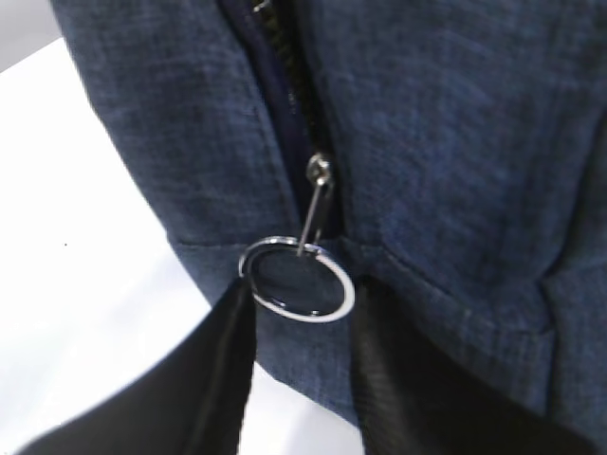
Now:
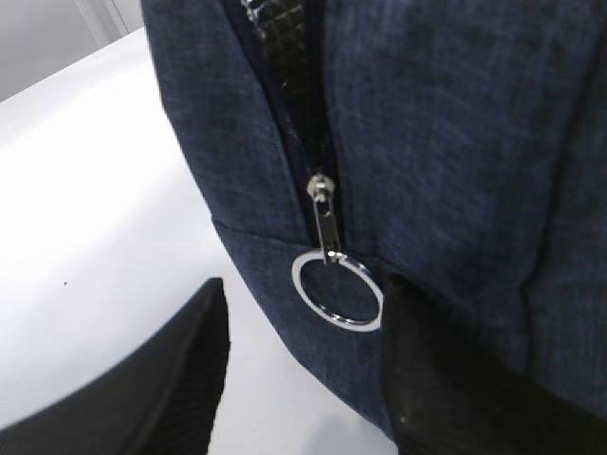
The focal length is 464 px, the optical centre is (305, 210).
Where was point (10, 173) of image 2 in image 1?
[3, 138]
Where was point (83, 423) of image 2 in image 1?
on the gripper
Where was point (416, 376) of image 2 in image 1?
on the gripper
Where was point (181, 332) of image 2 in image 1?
on the gripper
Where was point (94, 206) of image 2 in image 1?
[88, 162]
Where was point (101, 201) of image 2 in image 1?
[95, 157]
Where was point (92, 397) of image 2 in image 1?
on the gripper
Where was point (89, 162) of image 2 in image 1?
[81, 122]
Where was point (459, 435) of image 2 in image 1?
on the gripper
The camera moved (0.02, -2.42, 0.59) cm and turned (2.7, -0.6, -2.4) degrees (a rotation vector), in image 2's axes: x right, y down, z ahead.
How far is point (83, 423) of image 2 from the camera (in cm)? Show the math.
In image 1: it moves with the camera, so can't triangulate
Depth by eye ≈ 6.2 cm
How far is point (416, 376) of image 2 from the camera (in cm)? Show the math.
In image 1: it moves with the camera, so can't triangulate
Depth by eye ≈ 8.9 cm
